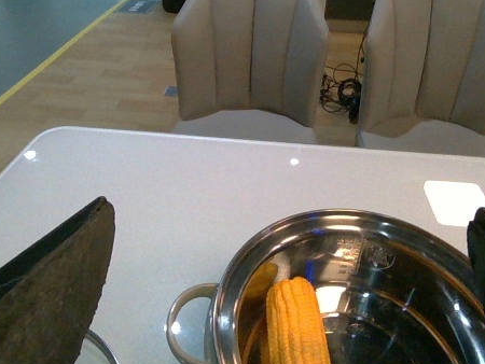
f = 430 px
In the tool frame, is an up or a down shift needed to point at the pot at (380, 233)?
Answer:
down
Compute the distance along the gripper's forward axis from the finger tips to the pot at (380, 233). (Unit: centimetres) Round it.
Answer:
22 cm
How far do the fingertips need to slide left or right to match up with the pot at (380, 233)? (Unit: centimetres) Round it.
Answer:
11 cm to the right
